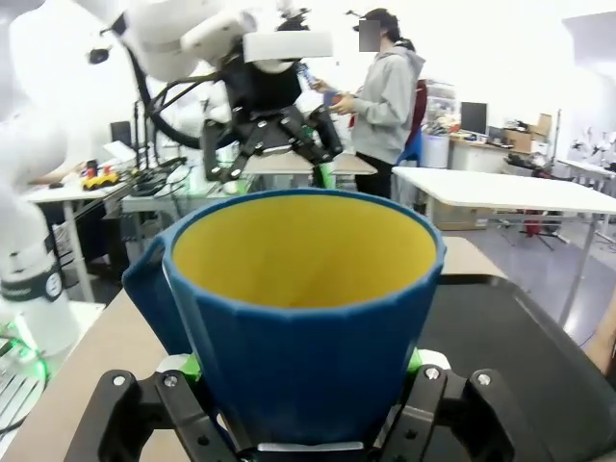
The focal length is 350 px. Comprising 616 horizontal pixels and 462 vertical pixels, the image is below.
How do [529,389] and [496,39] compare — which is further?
[496,39]

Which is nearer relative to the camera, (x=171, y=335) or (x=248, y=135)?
(x=171, y=335)

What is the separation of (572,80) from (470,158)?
238.7cm

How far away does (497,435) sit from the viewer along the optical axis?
2.82 inches

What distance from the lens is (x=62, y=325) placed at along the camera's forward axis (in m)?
0.486

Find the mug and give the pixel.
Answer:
(304, 307)

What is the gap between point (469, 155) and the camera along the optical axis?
3399 mm

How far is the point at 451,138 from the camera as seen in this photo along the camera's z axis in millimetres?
3553

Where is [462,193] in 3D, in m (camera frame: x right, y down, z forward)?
(0.503, -0.153, 1.057)

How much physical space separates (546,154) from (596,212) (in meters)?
2.971

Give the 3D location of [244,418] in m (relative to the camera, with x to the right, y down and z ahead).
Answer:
(-0.017, 0.048, 0.086)

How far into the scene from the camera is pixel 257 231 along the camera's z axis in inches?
4.85

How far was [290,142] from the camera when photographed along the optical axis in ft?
1.159

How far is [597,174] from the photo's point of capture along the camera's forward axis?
308.6cm

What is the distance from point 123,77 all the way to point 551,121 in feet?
16.922

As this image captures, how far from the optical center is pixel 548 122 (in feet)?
10.429

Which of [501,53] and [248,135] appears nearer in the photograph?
[248,135]

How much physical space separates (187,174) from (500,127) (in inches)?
148.45
